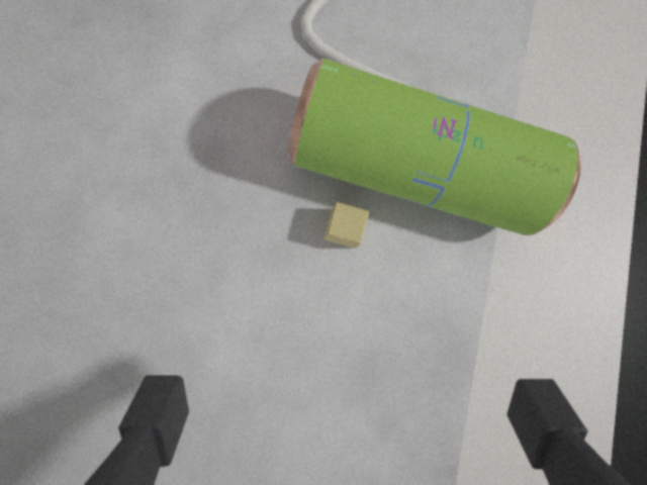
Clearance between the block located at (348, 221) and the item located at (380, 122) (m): 0.01 m
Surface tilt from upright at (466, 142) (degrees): 84 degrees
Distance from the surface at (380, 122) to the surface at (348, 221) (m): 0.05 m
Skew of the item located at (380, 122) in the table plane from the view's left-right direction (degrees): 16 degrees
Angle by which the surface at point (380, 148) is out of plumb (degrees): 55 degrees
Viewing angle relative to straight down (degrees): 9 degrees
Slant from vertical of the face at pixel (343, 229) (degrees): 90 degrees
